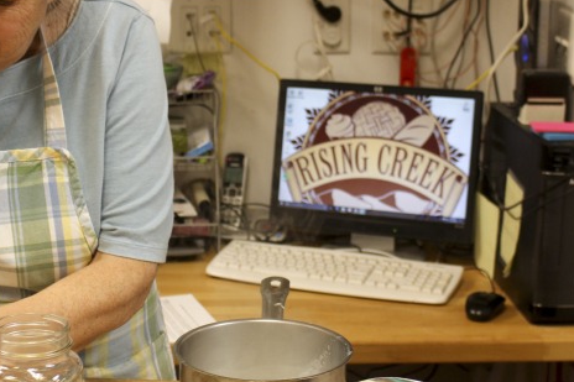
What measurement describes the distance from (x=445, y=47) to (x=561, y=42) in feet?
1.17

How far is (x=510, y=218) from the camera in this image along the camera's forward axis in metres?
2.12

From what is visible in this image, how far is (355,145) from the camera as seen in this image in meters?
2.34

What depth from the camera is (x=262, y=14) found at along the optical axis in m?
2.47

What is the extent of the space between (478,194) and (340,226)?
0.93ft

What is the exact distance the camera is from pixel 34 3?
50.4 inches

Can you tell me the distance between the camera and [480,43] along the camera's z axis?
253 centimetres

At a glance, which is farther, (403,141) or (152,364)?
(403,141)

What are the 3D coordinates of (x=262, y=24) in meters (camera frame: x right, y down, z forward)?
(-0.05, -0.36, 2.47)

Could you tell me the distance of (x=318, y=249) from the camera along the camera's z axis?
7.66 feet

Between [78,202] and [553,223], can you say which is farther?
[553,223]

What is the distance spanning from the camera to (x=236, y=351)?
49.6 inches

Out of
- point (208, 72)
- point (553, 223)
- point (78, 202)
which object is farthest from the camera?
point (208, 72)

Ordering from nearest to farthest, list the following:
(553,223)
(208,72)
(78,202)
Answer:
(78,202), (553,223), (208,72)

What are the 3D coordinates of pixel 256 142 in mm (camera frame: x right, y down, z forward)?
(-67, -106, 2540)

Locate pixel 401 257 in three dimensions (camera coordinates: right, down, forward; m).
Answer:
(0.23, 0.13, 2.34)

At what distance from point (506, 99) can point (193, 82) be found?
2.34 ft

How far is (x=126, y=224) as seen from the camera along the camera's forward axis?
1.36m

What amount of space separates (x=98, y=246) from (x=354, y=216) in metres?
1.03

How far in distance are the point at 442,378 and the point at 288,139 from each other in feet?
2.26

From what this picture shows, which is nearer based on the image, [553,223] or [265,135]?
[553,223]

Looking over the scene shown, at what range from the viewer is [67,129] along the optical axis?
55.2 inches

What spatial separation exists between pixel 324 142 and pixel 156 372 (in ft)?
2.98
